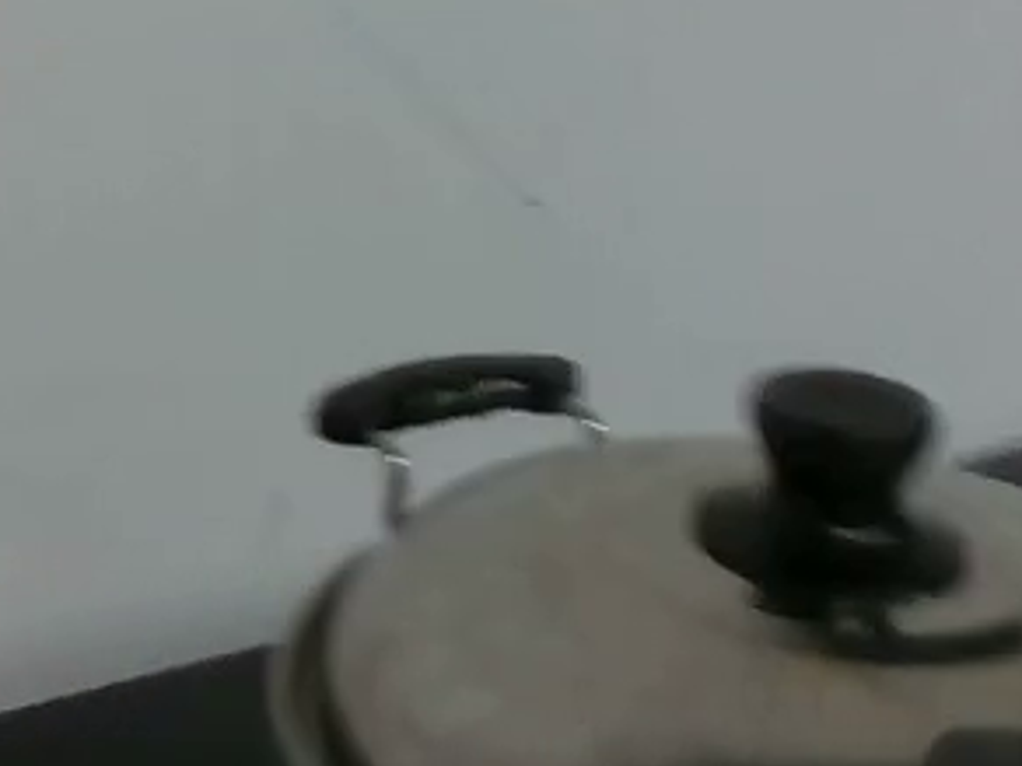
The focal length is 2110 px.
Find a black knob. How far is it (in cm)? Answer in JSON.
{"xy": [845, 438], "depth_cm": 41.4}
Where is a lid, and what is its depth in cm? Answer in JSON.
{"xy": [635, 683], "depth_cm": 39.6}
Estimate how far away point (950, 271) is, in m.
0.859
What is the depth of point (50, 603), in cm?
67.8
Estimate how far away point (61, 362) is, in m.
0.651
